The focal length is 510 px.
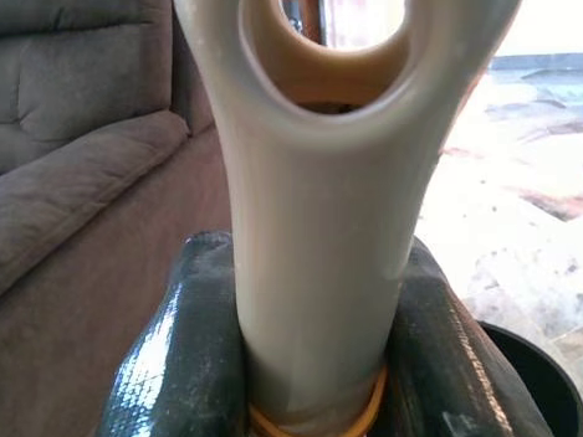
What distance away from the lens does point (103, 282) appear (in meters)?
0.851

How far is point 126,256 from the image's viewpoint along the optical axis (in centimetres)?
89.0

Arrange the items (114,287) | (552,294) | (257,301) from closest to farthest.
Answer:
1. (257,301)
2. (114,287)
3. (552,294)

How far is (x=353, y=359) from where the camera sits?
64mm

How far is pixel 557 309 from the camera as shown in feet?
3.835

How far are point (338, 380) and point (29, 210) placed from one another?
80.8 cm

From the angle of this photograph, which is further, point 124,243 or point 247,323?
point 124,243

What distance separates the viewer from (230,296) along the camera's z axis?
0.068 metres

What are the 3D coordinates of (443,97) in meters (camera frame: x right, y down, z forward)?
(0.019, -0.016, 0.066)

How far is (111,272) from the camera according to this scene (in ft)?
2.828

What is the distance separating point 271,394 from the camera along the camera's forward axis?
67mm

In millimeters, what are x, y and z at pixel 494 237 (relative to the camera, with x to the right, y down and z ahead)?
(557, 54, 1432)

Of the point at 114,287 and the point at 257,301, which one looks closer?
the point at 257,301

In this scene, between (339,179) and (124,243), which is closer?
(339,179)

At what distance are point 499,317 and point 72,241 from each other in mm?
919

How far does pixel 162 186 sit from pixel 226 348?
3.069 ft

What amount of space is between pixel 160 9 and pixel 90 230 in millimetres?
454

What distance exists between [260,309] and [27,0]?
1.124m

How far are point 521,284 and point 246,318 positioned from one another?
132.6cm

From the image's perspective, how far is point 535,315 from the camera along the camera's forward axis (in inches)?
45.69

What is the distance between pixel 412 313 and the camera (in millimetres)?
66

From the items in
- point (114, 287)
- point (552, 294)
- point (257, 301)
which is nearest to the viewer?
point (257, 301)

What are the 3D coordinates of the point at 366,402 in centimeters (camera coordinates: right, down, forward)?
(0.9, 2.3, 6.5)
